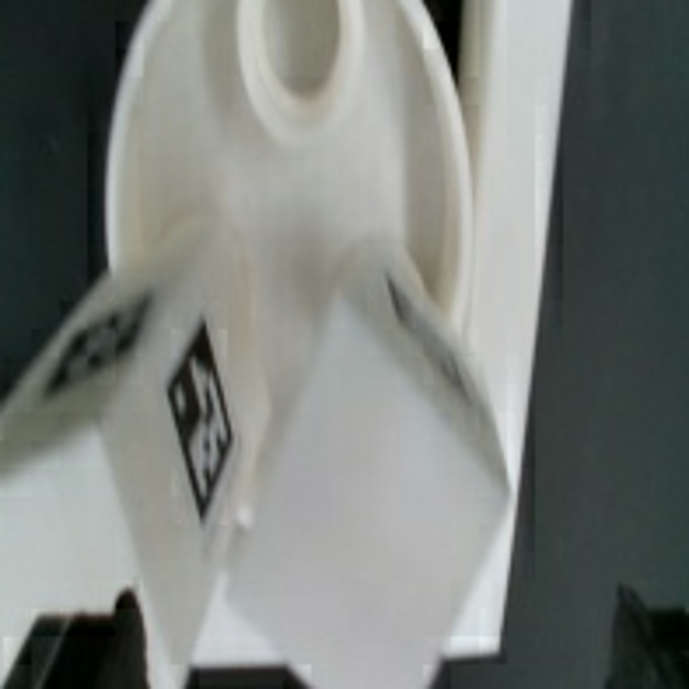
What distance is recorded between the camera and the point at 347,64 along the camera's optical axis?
0.15 m

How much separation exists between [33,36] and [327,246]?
0.09 metres

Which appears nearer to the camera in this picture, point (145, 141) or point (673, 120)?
point (145, 141)

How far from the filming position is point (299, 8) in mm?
160

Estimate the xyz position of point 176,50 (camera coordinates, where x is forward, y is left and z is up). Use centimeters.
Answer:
(15.7, 4.8, 4.7)

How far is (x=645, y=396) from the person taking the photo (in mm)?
205

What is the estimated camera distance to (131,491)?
0.10 m

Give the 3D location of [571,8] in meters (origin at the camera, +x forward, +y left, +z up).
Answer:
(0.173, -0.071, 0.059)

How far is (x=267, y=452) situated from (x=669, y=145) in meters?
0.15

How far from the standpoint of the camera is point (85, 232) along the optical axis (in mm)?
177

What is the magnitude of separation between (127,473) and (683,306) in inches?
7.45

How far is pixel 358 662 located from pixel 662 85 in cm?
15.4

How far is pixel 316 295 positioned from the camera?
17.7cm

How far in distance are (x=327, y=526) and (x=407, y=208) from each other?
0.10 meters

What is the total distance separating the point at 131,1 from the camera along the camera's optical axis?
0.16m

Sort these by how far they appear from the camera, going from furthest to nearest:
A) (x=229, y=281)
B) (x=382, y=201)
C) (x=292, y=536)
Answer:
(x=382, y=201)
(x=229, y=281)
(x=292, y=536)

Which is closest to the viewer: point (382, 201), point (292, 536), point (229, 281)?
point (292, 536)

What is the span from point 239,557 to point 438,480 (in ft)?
0.11

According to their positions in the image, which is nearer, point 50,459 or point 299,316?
point 50,459

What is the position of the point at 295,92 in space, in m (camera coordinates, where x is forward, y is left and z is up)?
(0.165, 0.015, 0.042)

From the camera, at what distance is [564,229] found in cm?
18.8

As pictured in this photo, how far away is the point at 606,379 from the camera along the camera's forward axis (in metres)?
0.20

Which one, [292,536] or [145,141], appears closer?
[292,536]
